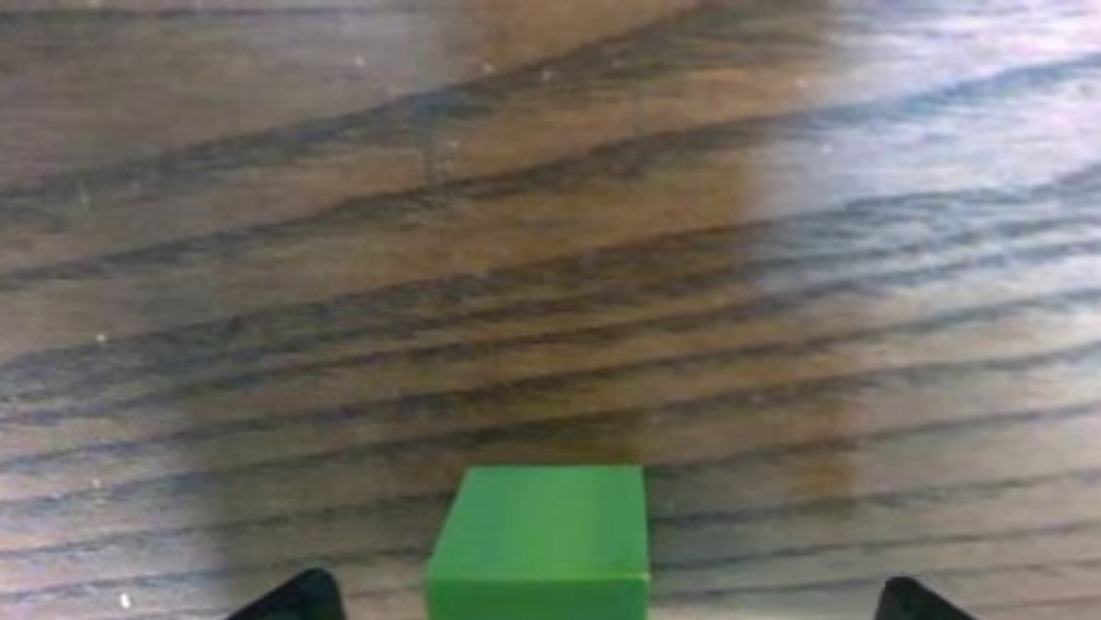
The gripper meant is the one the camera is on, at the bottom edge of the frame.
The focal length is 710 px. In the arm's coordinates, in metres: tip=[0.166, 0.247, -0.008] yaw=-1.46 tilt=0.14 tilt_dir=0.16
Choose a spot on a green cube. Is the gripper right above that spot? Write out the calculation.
Green cube: pixel (538, 560)
Where the gripper would land: (607, 613)
Offset right in the picture ≈ -0.008 m
Offset up in the picture ≈ 0.016 m
Picture right, in the arm's axes = (cos(yaw), sin(yaw)) = (cos(-1.46), sin(-1.46)) = (0.111, -0.994)
Picture up, in the arm's axes = (-sin(yaw), cos(yaw)) = (0.994, 0.111)
Move = offset right × picture right + offset up × picture up = -0.008 × (0.111, -0.994) + 0.016 × (0.994, 0.111) = (0.015, 0.010) m
New position = tip + move = (0.166, 0.247) + (0.015, 0.010) = (0.181, 0.257) m
Length of the move = √(0.015² + 0.010²) = 0.018 m
Lined up (within 0.02 m)? 0.018 < 0.02, so yes
